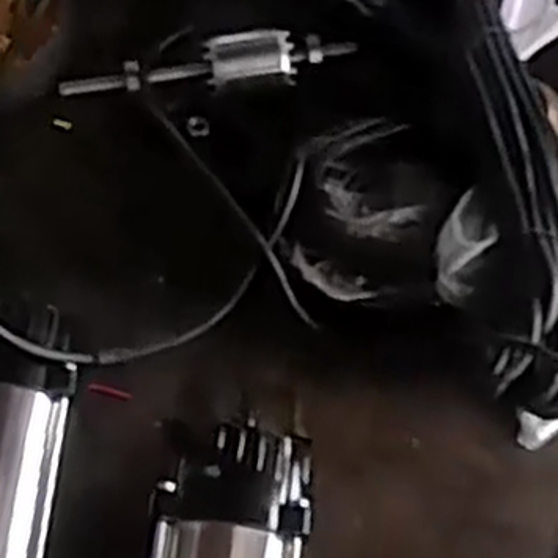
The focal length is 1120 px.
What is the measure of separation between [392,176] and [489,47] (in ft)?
0.348

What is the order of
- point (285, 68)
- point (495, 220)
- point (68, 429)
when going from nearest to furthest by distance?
point (68, 429), point (495, 220), point (285, 68)

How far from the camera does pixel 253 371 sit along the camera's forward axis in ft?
2.331

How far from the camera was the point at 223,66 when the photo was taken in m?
0.800

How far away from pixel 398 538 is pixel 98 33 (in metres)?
0.449

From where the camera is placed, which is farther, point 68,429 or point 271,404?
point 271,404

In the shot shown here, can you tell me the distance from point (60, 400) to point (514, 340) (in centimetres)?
26.5

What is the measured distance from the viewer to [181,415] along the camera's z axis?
716 mm

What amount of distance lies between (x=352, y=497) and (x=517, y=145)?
0.244 m

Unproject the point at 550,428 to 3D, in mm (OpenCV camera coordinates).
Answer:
(172, 95, 706)

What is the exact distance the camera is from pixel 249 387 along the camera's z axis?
712 millimetres

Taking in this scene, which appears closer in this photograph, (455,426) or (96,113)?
(455,426)

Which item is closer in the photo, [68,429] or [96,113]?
[68,429]

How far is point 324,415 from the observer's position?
2.328 feet

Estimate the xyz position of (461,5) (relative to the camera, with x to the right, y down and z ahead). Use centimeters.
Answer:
(12.3, -18.5, 75.9)

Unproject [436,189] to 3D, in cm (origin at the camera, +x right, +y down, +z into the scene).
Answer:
(10.4, -5.9, 74.0)

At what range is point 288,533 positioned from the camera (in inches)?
23.30

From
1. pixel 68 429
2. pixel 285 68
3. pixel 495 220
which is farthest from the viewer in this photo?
pixel 285 68

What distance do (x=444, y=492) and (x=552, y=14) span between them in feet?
1.201

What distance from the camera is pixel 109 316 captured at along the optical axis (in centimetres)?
74.6

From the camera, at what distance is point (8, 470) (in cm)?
62.6

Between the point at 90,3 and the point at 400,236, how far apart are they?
13.26 inches

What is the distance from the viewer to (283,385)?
711mm
